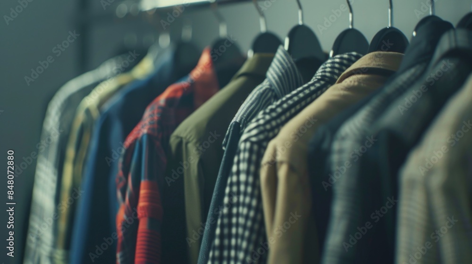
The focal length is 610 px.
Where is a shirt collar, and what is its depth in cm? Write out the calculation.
Location: (374, 63)
Edges: (336, 81), (403, 56)
Apparent size = √((403 − 336)² + (81 − 56)²) = 72 px
Actual size ≈ 13.0 cm
Distance from the camera = focal length × actual size / apparent size = 610 × 13.0 / 72 = 110.1 cm
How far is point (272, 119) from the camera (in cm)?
102.3
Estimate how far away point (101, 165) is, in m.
1.32
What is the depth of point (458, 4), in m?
1.40
